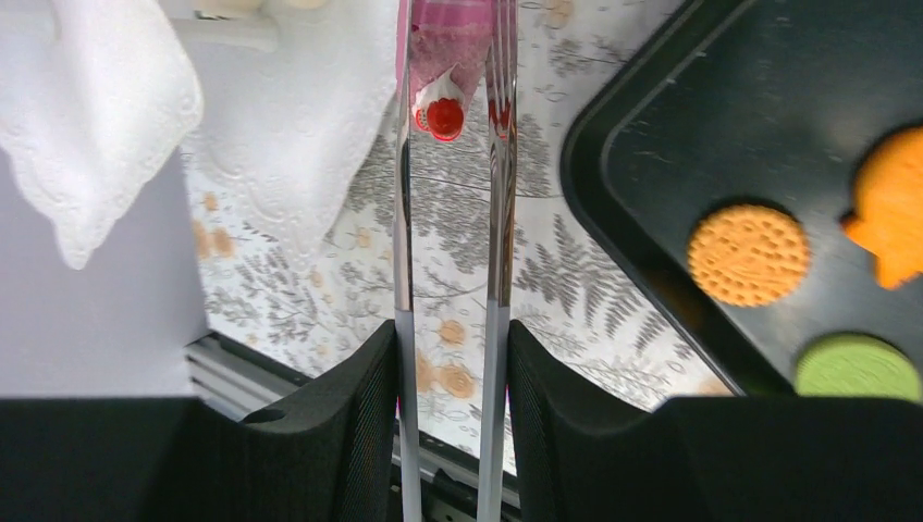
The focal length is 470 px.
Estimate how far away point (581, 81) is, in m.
0.232
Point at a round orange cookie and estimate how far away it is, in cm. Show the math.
Pixel: (748, 244)
Opposite edges: (749, 206), (749, 306)
Span in pixels = 306 - 206 = 100 px
Actual span ~ 4.7 cm
Depth = focal length * actual span / span in pixels = 470 * 4.7 / 100 = 22.1 cm
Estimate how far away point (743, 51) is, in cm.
19.6
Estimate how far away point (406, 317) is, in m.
0.134
